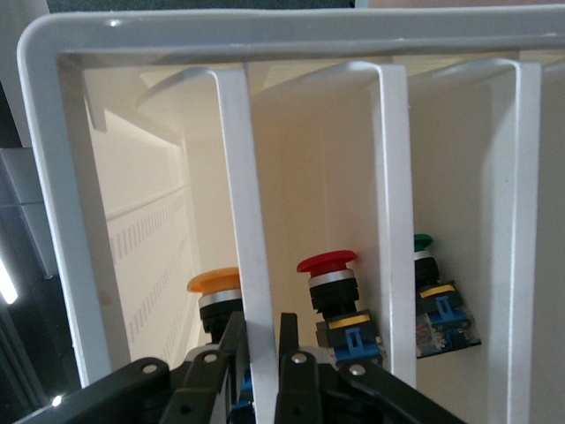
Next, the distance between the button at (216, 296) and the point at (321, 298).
6.2 cm.
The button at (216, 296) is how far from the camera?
18.1 cm.
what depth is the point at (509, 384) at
18.2 cm.
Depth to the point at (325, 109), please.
22.2 cm.
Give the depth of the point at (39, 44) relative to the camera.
11.3 cm.
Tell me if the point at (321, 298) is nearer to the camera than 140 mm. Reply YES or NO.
NO.
